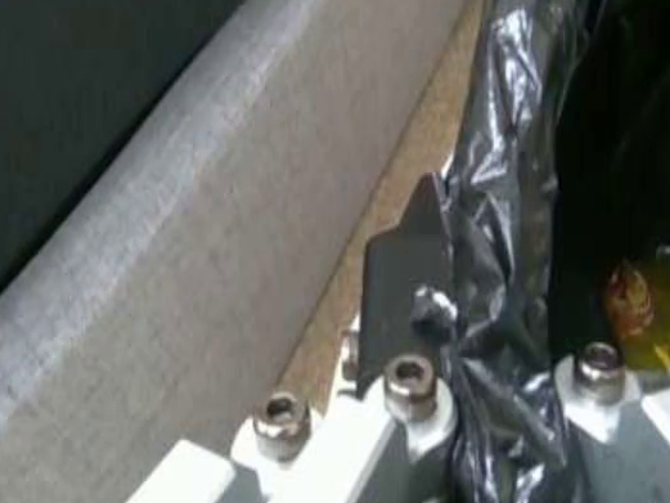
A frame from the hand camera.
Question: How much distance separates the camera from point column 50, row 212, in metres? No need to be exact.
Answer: Maybe 0.31 metres.

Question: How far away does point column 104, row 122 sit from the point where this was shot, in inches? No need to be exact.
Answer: Maybe 12 inches.

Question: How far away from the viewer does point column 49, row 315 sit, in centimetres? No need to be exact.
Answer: The depth is 29 centimetres.

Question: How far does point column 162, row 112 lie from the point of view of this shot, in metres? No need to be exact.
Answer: Estimated at 0.33 metres.

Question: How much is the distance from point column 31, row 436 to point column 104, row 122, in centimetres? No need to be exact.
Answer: About 12 centimetres, straight-line.

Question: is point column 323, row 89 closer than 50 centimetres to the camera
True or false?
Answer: true

